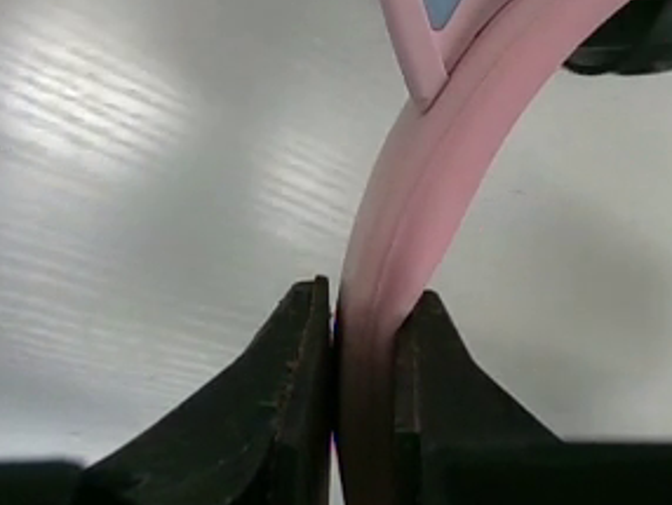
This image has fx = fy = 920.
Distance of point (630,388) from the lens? The z-distance from the camera to point (630,388) is 42.1 cm.
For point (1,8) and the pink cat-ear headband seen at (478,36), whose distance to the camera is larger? Of the pair point (1,8) and the pink cat-ear headband seen at (478,36), the one farther out is point (1,8).
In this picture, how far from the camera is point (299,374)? Point (299,374) sits 10.3 cm from the camera.
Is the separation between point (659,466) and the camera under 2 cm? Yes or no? no
